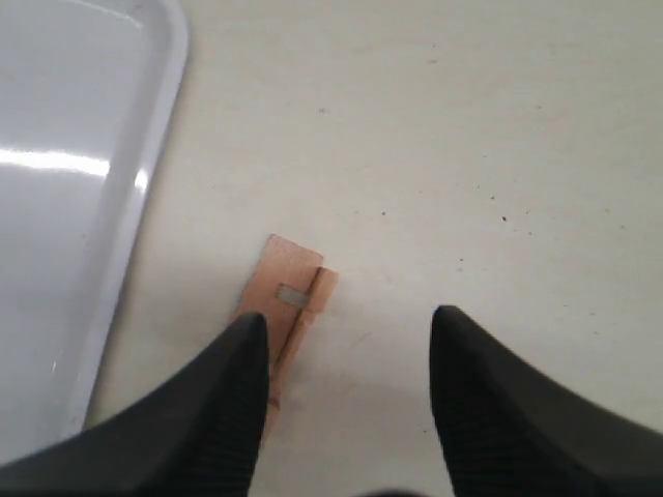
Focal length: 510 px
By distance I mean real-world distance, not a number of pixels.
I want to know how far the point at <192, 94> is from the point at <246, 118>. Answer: 0.025 metres
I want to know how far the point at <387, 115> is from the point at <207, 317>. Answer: 0.121 metres
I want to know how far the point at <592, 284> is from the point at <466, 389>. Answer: 0.185 metres
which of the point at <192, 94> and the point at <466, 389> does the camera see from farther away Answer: The point at <192, 94>
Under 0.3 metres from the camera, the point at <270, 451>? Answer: Yes
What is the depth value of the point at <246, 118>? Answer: 0.226 metres
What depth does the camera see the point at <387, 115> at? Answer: 0.236 metres
